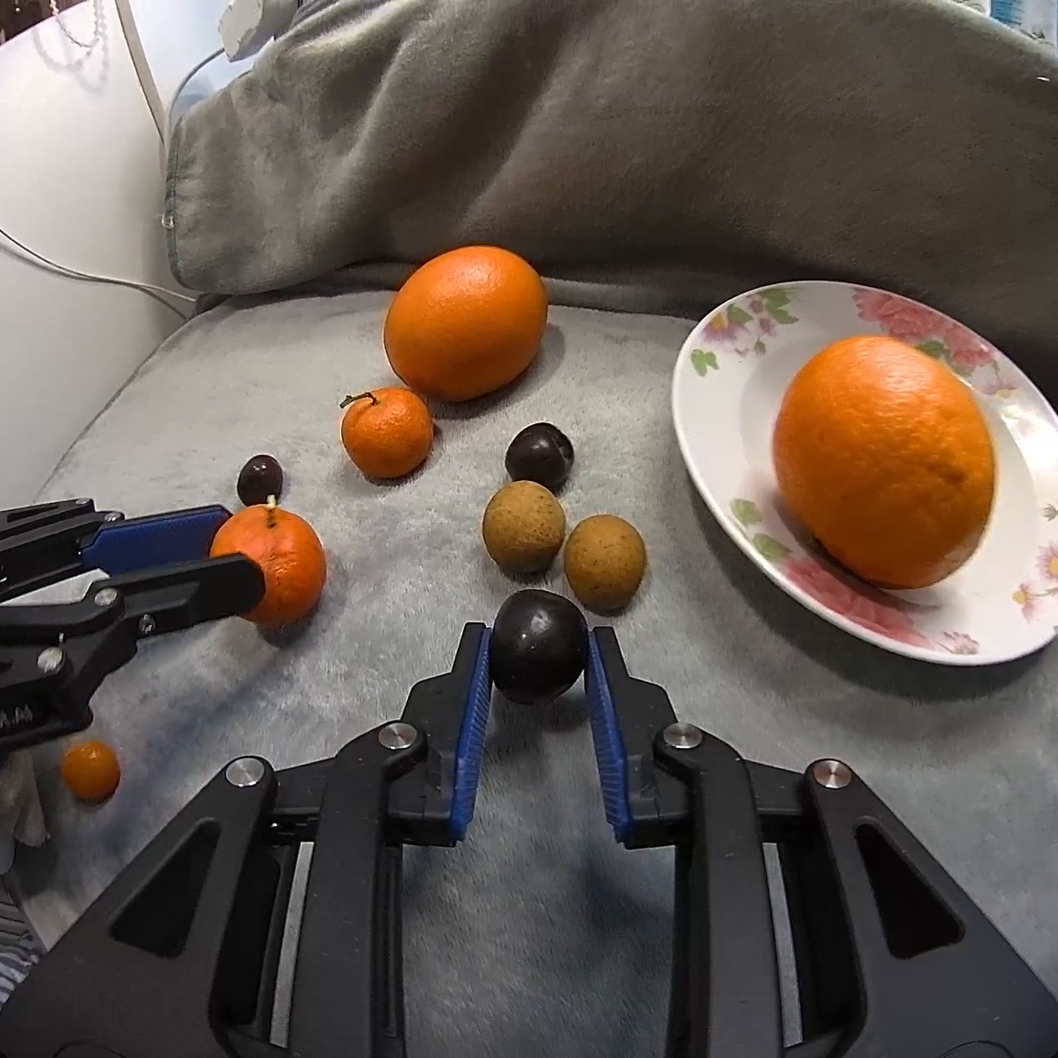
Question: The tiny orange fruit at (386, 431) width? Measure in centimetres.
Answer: roughly 3.6 cm

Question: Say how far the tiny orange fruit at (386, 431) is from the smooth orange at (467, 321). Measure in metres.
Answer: I'd say 0.052 m.

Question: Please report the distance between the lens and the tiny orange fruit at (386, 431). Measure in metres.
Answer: About 0.179 m from the camera.

